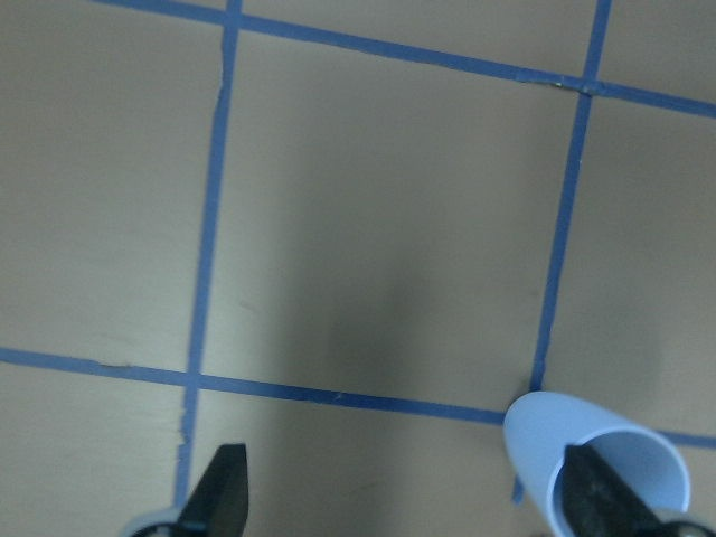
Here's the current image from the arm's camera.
How far off is the cup seen at x=545, y=420 from the hand's fingertips?
a. 48 cm
b. 20 cm
c. 73 cm
d. 31 cm
b
